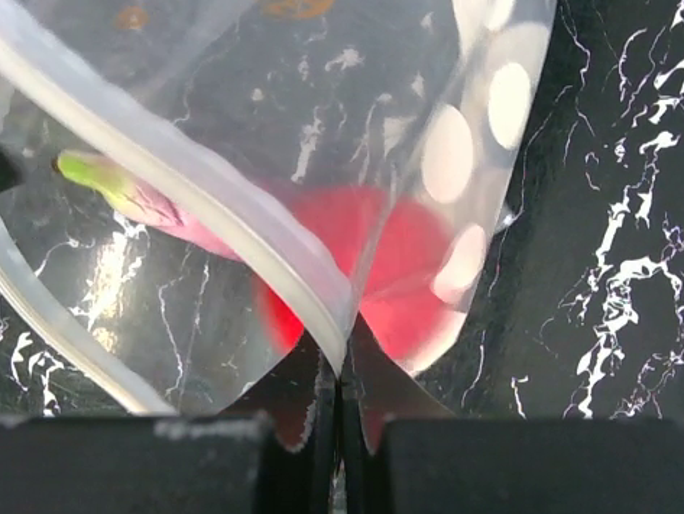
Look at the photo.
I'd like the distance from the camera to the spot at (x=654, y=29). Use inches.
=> 12.3 in
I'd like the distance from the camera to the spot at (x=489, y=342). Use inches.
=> 14.1 in
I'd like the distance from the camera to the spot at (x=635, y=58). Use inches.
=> 12.4 in
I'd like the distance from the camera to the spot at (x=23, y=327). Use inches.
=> 13.8 in
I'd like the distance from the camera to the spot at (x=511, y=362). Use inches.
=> 14.3 in
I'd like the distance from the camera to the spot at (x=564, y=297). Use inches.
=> 13.9 in
